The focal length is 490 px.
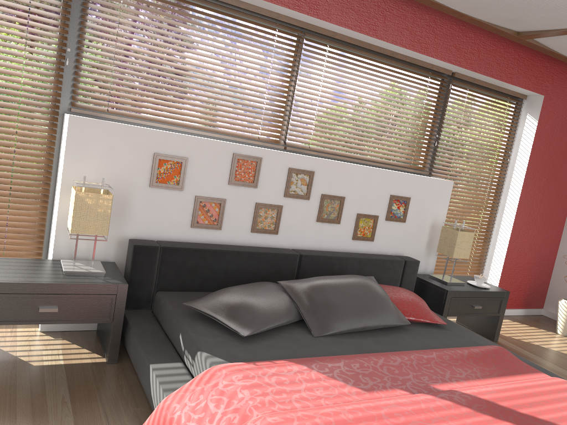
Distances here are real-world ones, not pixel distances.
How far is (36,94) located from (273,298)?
177 cm

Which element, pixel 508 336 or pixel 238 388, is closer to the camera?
pixel 238 388

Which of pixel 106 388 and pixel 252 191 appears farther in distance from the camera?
pixel 252 191

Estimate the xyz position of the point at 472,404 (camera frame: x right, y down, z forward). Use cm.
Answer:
(75, 77, 195)

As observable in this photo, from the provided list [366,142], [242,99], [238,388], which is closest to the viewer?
[238,388]

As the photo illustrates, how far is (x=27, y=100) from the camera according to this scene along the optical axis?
108 inches

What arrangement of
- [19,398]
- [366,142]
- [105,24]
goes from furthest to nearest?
[366,142] → [105,24] → [19,398]

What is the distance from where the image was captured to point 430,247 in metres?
4.02

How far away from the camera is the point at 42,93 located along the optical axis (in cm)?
274

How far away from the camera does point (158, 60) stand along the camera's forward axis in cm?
301

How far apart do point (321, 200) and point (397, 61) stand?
1.36m

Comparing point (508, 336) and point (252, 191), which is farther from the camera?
point (508, 336)

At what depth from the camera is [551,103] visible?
452cm

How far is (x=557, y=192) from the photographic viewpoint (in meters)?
4.83

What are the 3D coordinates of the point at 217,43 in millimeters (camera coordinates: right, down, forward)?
(-430, -1104, 3215)

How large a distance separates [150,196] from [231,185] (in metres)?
0.51

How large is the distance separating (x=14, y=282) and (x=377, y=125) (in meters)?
2.81

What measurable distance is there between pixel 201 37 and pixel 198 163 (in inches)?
32.1

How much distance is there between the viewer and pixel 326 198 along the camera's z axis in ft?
11.3

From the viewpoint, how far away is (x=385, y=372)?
216 centimetres

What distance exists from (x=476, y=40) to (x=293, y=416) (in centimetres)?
344

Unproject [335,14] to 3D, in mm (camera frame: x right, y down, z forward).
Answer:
(352, -1337, 3307)

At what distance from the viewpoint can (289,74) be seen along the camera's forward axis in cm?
350
